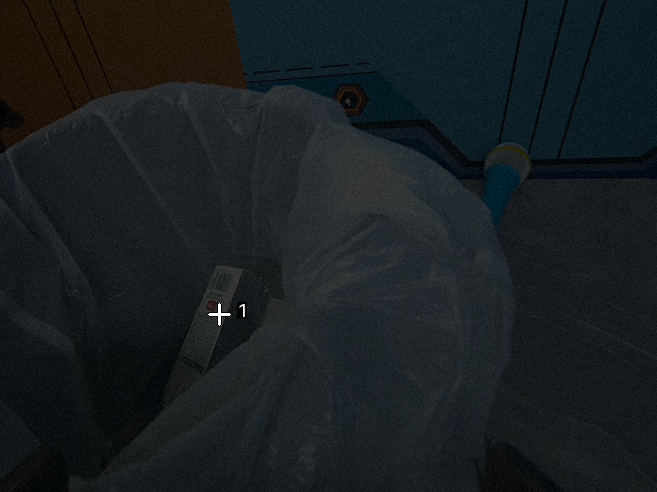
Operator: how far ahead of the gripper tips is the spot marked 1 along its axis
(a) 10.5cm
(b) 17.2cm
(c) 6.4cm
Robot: b
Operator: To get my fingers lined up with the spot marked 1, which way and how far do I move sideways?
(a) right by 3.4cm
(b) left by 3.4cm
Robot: b
